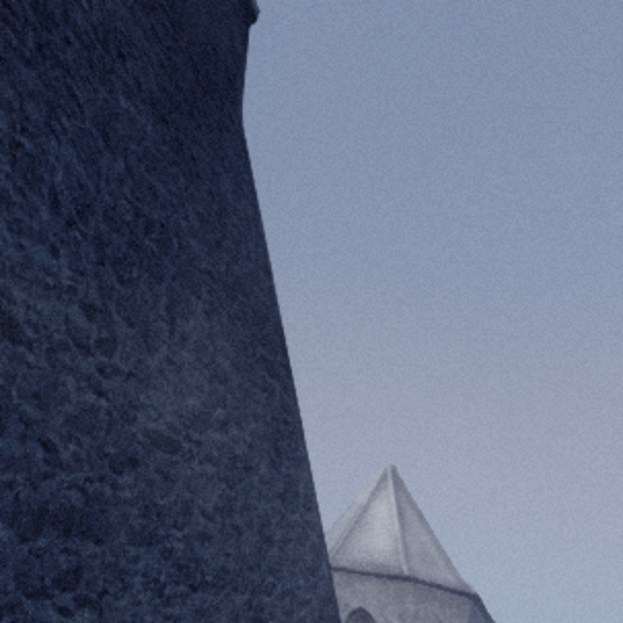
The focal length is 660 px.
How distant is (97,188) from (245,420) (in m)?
2.61

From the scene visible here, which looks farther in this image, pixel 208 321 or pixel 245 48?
pixel 245 48

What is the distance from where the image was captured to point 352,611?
23.2 meters

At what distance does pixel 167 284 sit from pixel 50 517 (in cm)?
190

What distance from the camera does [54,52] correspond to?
139 inches

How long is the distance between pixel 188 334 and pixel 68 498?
169 centimetres

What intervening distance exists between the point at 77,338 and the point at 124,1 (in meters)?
2.35

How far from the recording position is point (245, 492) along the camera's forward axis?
5666 mm

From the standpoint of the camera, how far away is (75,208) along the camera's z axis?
3714 mm

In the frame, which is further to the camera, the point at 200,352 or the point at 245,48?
the point at 245,48

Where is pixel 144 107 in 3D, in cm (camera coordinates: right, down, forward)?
(-121, -146, 452)

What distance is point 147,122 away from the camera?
4542 millimetres

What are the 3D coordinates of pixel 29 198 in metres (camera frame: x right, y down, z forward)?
(-1.53, -0.62, 3.31)

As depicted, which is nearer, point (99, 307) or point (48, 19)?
point (48, 19)

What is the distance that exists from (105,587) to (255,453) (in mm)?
2197

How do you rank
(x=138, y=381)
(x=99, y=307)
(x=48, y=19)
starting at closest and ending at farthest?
(x=48, y=19)
(x=99, y=307)
(x=138, y=381)

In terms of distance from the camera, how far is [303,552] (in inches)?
265

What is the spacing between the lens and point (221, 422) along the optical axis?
5350 millimetres

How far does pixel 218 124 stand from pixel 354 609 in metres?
21.2

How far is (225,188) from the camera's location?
5.71 m

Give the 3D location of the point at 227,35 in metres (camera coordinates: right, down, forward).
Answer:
(-0.80, -2.51, 5.89)

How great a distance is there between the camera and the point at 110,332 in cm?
404

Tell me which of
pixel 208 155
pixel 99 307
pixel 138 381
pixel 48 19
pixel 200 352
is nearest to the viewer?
pixel 48 19
